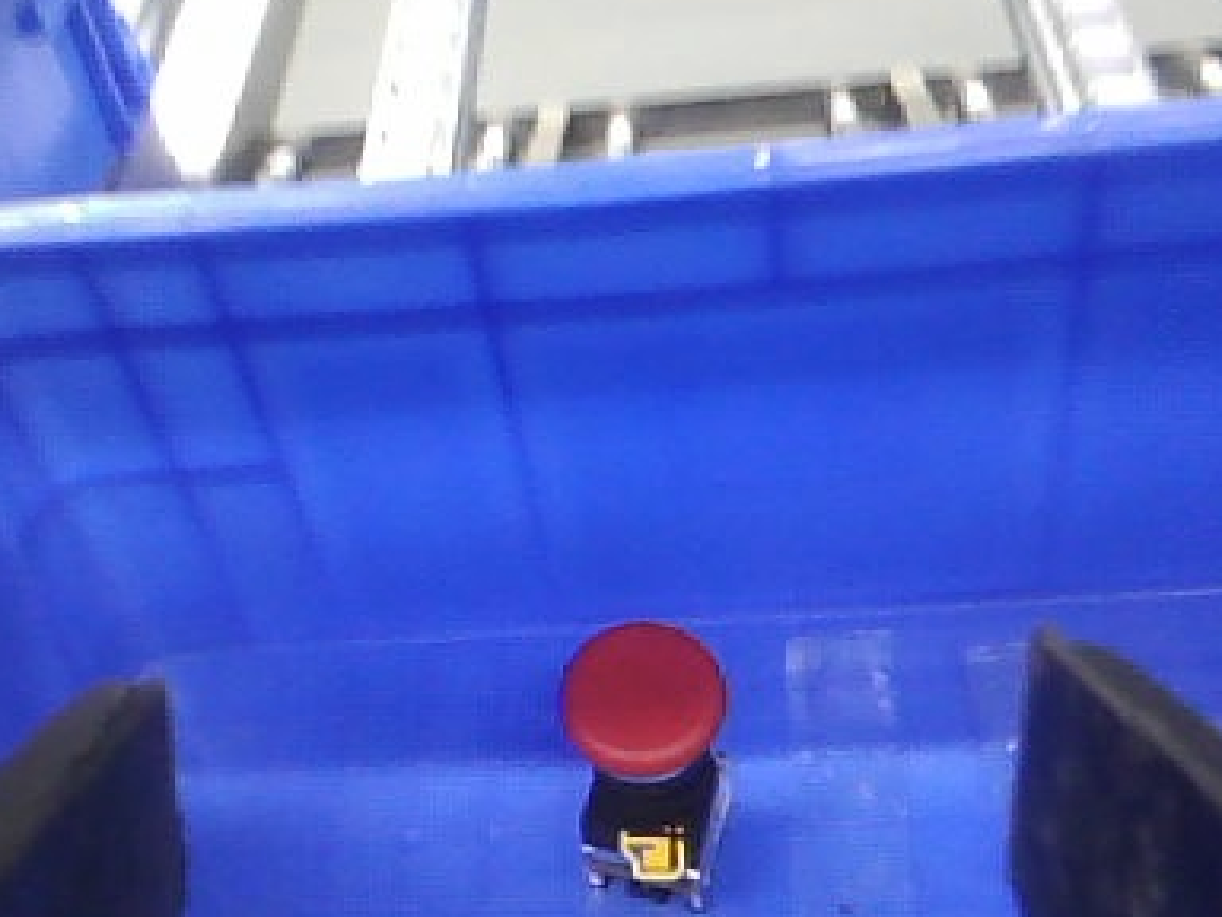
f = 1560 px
How far should the jaws open to grab the red button at (647, 695)?
Answer:
3.7 centimeters
From this vantage point, how far off is the red button at (647, 695)?
Answer:
36.0 centimeters
